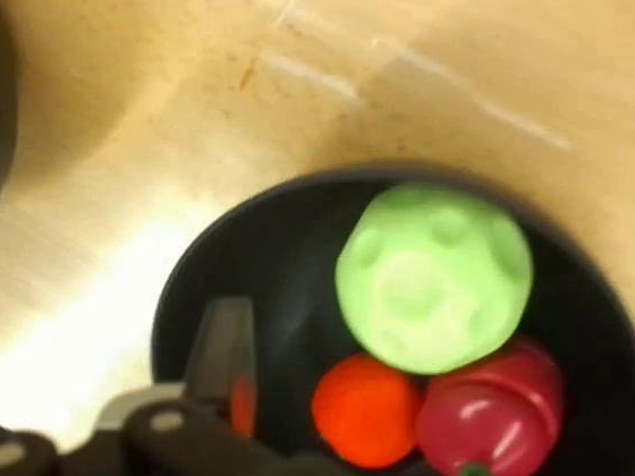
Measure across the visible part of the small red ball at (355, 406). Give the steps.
Physical size ≈ 4.2 cm
Edge pixels: (317, 387), (416, 438)
Apparent size = √((416 − 317)² + (438 − 387)²) = 111 px
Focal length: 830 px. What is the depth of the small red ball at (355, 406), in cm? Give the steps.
Distance = focal length × physical size / apparent size = 830 × 4.2 / 111 = 31.4 cm
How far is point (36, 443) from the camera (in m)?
0.10
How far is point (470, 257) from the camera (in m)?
0.25
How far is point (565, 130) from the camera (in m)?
0.29
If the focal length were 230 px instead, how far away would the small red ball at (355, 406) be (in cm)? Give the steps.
Distance = focal length × physical size / apparent size = 230 × 4.2 / 111 = 8.7 cm
